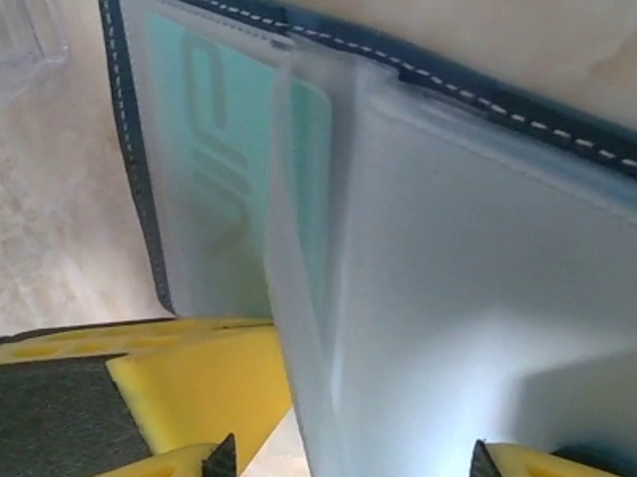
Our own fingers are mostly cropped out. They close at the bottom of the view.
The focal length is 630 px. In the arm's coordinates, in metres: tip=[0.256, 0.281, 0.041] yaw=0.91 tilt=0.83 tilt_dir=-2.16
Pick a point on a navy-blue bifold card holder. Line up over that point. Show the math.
Navy-blue bifold card holder: pixel (478, 260)
Where the gripper would land: (462, 390)
Error right in the image ~ 0.000 m
Error up in the image ~ 0.026 m
Image right, in the arm's axes = (cos(yaw), sin(yaw)) = (cos(0.91), sin(0.91)) = (0.614, 0.790)
Image up, in the arm's axes = (-sin(yaw), cos(yaw)) = (-0.790, 0.614)
Move = error right * image right + error up * image up = 0.000 * (0.614, 0.790) + 0.026 * (-0.790, 0.614) = (-0.021, 0.016) m
Target = tip + move = (0.256, 0.281) + (-0.021, 0.016) = (0.235, 0.297) m
Length of the move = sqrt((-0.021)**2 + 0.016**2) = 0.026 m
Already lined up (within 0.02 m)? 0.026 >= 0.02, so no
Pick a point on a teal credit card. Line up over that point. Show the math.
Teal credit card: pixel (211, 90)
Where the gripper would land: (462, 390)
Error right in the image ~ -0.066 m
Error up in the image ~ 0.040 m
Image right, in the arm's axes = (cos(yaw), sin(yaw)) = (cos(0.91), sin(0.91)) = (0.614, 0.790)
Image up, in the arm's axes = (-sin(yaw), cos(yaw)) = (-0.790, 0.614)
Move = error right * image right + error up * image up = -0.066 * (0.614, 0.790) + 0.040 * (-0.790, 0.614) = (-0.072, -0.028) m
Target = tip + move = (0.256, 0.281) + (-0.072, -0.028) = (0.184, 0.253) m
Length of the move = sqrt((-0.072)**2 + (-0.028)**2) = 0.077 m
Already lined up (within 0.02 m)? 0.077 >= 0.02, so no
